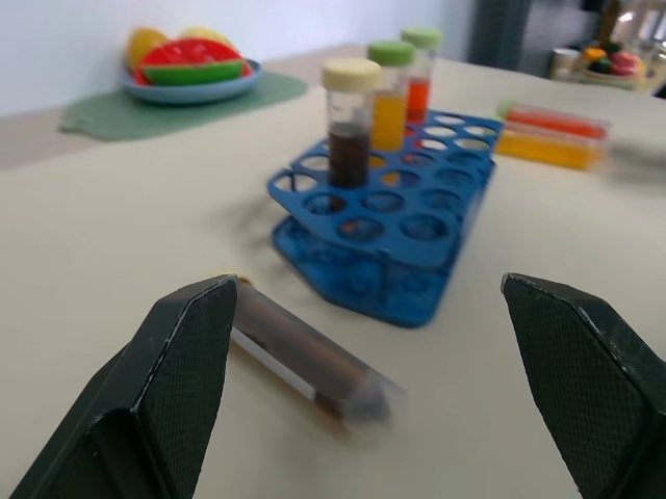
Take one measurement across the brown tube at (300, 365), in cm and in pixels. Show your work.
Real span ≈ 2.9 cm
Edges: (288, 384), (323, 335)
Apparent span = sqrt((323 - 288)^2 + (384 - 335)^2) = 60 px
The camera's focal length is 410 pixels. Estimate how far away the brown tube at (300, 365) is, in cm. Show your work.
Distance = focal length * real span / apparent span = 410 * 2.9 / 60 = 19.8 cm
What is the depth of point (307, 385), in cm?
19.1
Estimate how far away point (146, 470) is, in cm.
6.1
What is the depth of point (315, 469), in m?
0.17
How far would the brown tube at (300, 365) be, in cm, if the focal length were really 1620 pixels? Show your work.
Distance = focal length * real span / apparent span = 1620 * 2.9 / 60 = 78.3 cm
